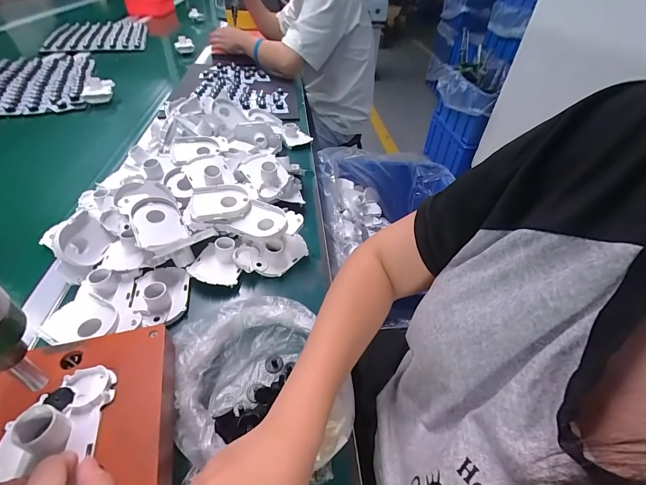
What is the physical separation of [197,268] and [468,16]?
2038 millimetres

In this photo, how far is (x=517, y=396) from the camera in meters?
0.199

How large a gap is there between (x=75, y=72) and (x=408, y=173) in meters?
1.032

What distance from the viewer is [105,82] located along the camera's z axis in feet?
2.786

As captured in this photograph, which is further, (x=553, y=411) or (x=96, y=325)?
(x=96, y=325)

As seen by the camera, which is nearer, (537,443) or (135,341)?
(537,443)

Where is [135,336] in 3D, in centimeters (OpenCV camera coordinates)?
(-17.8, 9.0, 30.9)

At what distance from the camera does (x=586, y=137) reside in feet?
0.677

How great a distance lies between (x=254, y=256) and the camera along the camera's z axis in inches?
18.22

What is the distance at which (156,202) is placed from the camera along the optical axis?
0.466 meters

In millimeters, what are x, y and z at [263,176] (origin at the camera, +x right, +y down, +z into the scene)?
(-95, -106, 524)

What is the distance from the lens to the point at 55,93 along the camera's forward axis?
0.832 metres

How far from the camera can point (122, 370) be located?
284 mm

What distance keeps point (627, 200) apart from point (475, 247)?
0.101m

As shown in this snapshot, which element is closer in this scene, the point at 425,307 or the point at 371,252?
the point at 425,307

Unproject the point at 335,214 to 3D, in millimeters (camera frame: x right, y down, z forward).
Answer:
(29, -65, 766)

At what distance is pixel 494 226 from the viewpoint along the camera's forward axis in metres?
0.250

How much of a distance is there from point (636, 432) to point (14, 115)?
43.74 inches

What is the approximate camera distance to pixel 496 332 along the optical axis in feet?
0.746

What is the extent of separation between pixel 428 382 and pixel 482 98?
4.925 feet

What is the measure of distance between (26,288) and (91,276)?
2.296ft

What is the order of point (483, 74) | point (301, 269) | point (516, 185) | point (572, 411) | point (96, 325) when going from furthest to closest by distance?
point (483, 74) → point (301, 269) → point (96, 325) → point (516, 185) → point (572, 411)

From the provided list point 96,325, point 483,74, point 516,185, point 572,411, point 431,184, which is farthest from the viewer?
point 483,74
